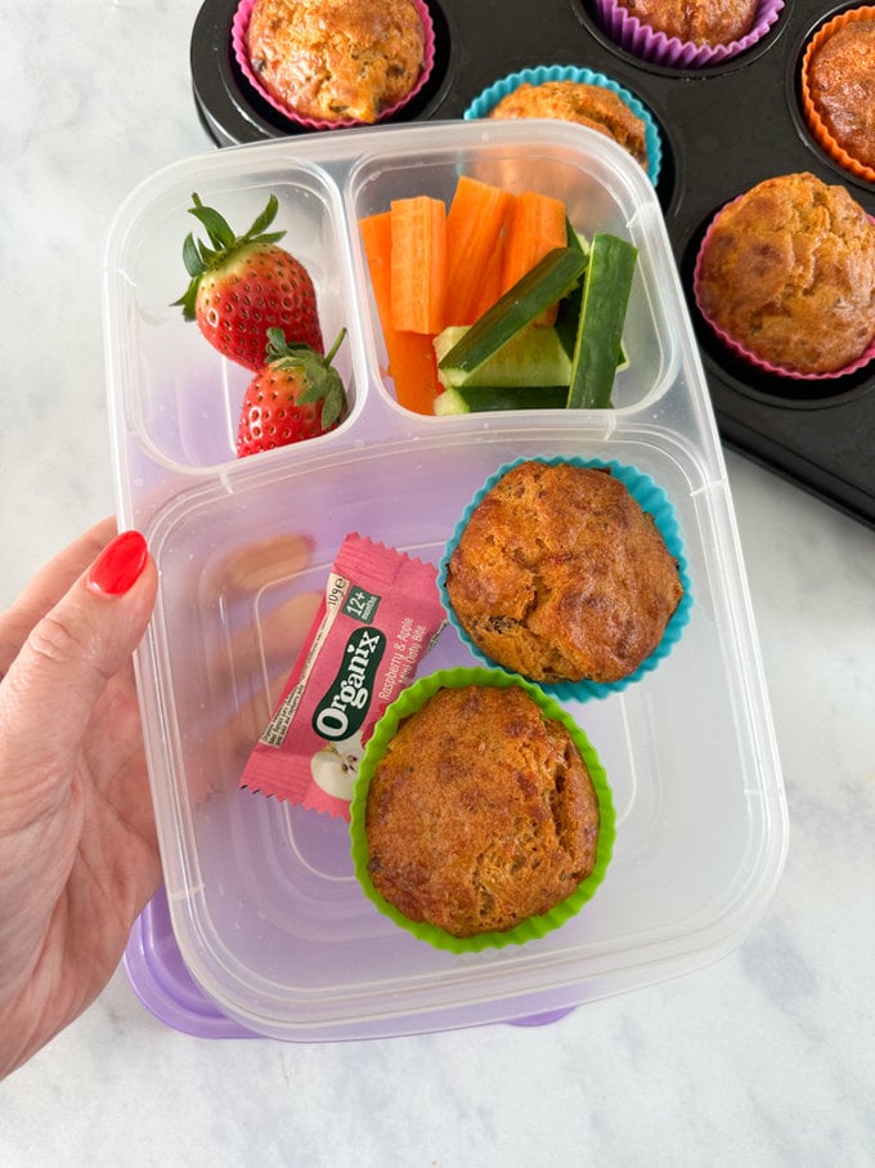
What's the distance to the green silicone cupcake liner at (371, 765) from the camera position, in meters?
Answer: 0.378
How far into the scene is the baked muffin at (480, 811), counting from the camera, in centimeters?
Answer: 35.8
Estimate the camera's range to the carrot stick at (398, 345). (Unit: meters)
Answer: 0.418
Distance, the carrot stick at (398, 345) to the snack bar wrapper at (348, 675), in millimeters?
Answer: 98
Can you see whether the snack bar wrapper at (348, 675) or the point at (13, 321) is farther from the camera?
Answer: point at (13, 321)
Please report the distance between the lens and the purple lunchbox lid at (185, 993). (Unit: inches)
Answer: 16.0
